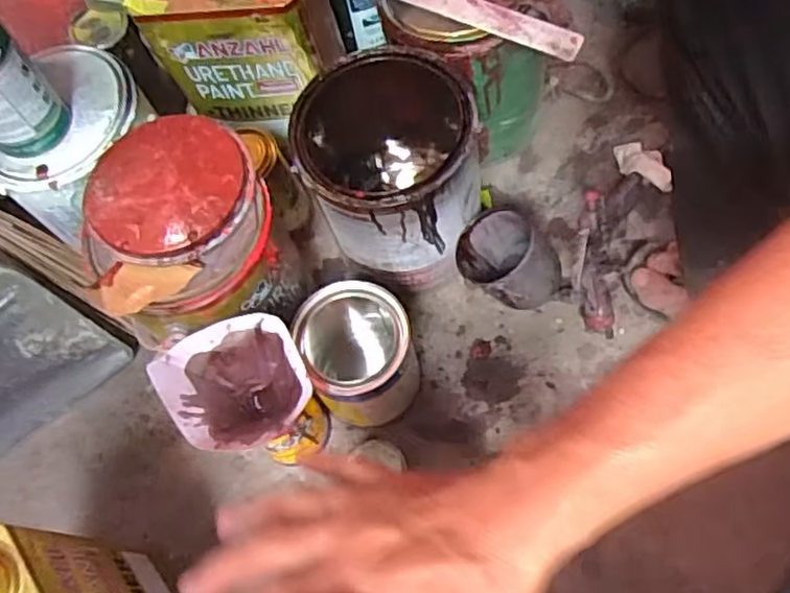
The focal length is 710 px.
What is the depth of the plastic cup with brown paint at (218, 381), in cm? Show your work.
Opposite edges: (170, 418), (298, 354)
True span: about 12.0 cm
Apparent span = sqrt((298 - 170)^2 + (418 - 354)^2) = 143 px
Distance from the camera = focal length * true span / apparent span = 710 * 12.0 / 143 = 59.6 cm
